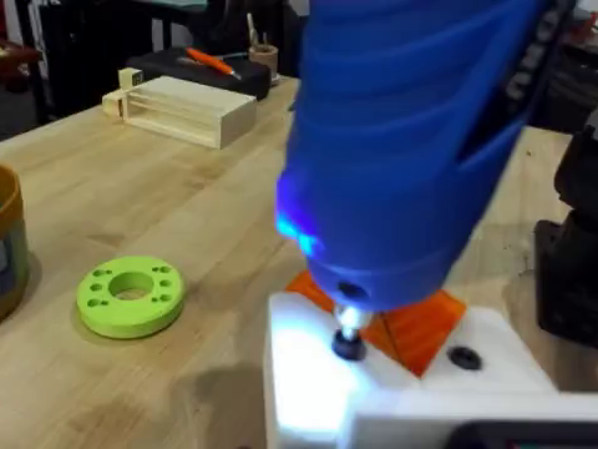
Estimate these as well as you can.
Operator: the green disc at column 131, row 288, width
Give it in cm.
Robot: 8.5 cm
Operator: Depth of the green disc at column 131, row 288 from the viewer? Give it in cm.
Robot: 40.5 cm
